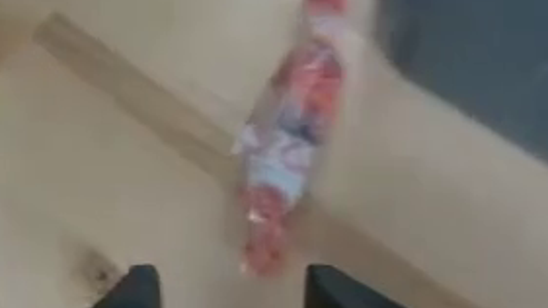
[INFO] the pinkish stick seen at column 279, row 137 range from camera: 163 mm
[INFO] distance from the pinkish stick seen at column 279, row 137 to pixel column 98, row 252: 54 mm
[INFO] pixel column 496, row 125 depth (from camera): 162 mm
